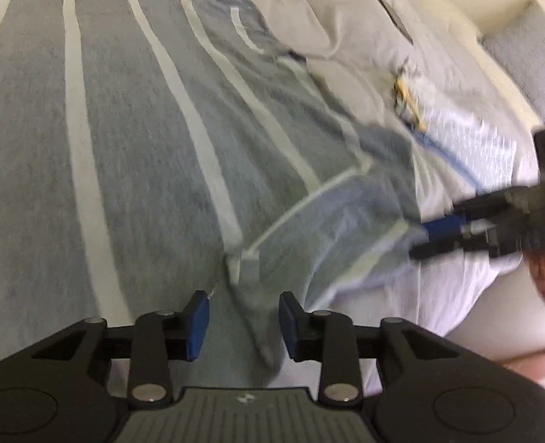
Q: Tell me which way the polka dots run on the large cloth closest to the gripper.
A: It has stripes, not polka dots.
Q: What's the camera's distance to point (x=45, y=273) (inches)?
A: 5 inches
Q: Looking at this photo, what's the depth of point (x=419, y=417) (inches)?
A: 2 inches
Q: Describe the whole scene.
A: A dark grey cloth with pale stripes is spread over a rumpled white surface, with one part of it folded over. Two black gripper fingers reach in from the bottom edge, close to the fold. Another dark, blurry gripper-like shape comes in from the right, and a patterned cloth with a bit of yellow lies near the upper right.
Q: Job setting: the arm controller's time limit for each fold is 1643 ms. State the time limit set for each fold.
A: 1643 ms
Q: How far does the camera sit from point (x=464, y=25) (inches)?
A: 37 inches
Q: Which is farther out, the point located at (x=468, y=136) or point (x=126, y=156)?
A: The point located at (x=468, y=136)
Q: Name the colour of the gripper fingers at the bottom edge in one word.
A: Black
